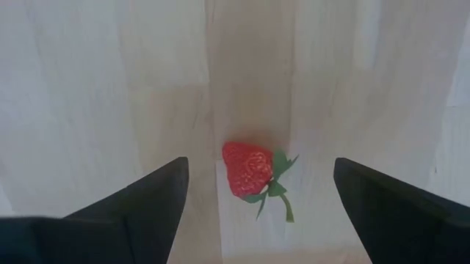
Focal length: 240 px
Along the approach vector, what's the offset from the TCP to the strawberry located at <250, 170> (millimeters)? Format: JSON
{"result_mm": 9}
